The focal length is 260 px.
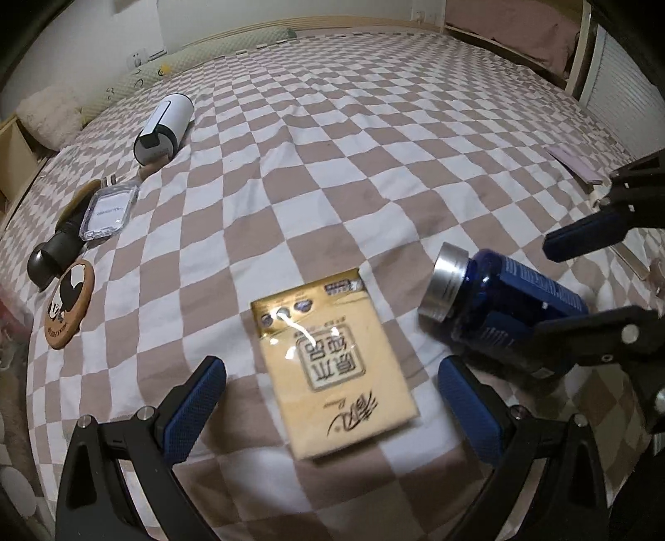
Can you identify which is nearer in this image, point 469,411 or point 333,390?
point 469,411

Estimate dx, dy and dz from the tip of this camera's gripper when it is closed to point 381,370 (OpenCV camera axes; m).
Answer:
(0.022, 0.000, -0.030)

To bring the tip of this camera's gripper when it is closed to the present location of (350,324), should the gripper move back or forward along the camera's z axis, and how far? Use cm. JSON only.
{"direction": "back", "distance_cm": 2.0}

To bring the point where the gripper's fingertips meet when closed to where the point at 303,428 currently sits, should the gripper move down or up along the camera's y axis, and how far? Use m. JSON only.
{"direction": "down", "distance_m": 0.021}

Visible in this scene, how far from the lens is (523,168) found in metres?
0.203

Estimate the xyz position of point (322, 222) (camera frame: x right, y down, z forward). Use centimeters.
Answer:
(-0.5, -4.2, 16.7)

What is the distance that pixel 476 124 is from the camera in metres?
0.252

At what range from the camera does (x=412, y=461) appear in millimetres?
94

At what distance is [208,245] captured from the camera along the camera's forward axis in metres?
0.165

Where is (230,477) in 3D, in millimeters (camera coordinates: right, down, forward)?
(-49, 95, 93)

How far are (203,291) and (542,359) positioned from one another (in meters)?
0.194

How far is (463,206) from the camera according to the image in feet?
0.562

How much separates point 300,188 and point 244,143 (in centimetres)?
11.5

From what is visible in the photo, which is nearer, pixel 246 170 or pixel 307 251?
pixel 307 251

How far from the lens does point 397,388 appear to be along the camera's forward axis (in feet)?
0.316

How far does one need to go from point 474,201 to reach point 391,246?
0.091m

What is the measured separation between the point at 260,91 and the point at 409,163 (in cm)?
30.9

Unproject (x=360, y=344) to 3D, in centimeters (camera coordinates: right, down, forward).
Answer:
(1.3, 2.5, 10.6)

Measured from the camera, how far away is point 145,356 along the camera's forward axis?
12.6 cm

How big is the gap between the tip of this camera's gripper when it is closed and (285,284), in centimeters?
4.6

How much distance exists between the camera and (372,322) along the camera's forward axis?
11.1 cm

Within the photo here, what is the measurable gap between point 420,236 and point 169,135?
302mm

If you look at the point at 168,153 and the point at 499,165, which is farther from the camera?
the point at 168,153

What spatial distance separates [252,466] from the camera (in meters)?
0.097

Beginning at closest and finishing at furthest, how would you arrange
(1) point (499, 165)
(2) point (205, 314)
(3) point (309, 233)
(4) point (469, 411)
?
(4) point (469, 411) → (2) point (205, 314) → (3) point (309, 233) → (1) point (499, 165)

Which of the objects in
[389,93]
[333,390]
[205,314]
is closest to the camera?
[333,390]

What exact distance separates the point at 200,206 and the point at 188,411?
0.559ft
